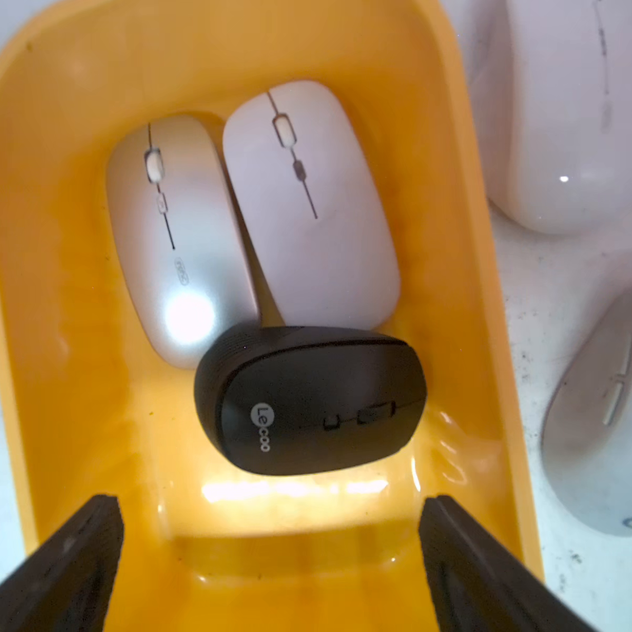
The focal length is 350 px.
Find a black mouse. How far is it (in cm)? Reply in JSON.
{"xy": [309, 399], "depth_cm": 13.9}
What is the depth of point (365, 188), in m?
0.155
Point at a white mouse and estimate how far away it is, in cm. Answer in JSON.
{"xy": [309, 207], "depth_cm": 15.5}
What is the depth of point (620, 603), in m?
0.168
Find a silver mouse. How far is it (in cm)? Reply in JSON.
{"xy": [171, 234], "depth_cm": 15.6}
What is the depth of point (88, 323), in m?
0.168
